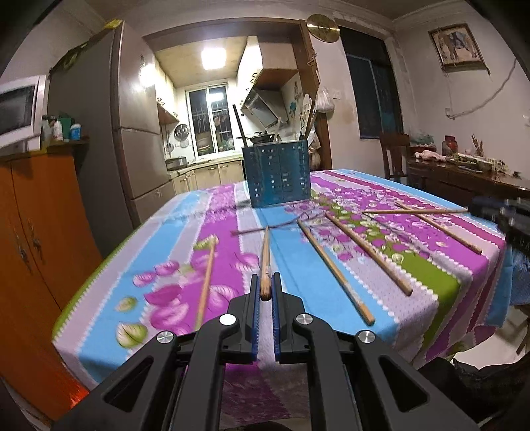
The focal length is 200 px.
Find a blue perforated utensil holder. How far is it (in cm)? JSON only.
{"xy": [277, 177], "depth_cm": 43.9}
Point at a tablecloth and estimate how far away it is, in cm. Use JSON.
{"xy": [185, 212], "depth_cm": 52.0}
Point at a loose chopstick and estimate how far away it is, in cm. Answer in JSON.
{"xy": [207, 282], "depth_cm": 22.3}
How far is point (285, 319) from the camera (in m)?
0.081
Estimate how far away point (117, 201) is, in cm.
78.7
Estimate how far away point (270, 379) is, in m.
0.120
